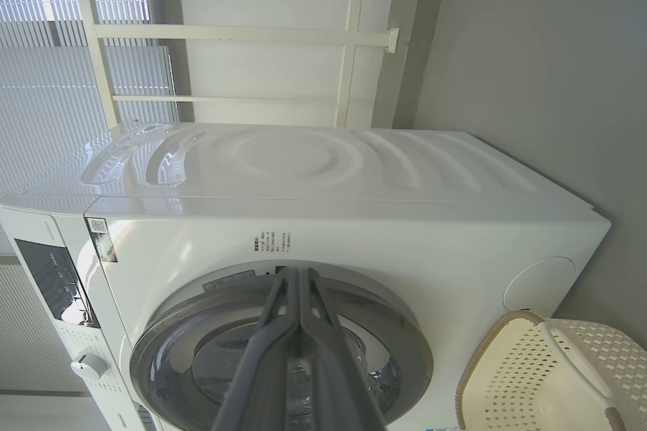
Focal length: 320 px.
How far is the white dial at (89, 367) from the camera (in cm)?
51.0
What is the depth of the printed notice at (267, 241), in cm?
38.7
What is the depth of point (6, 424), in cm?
146.3
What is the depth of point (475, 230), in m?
0.38
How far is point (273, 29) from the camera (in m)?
0.90
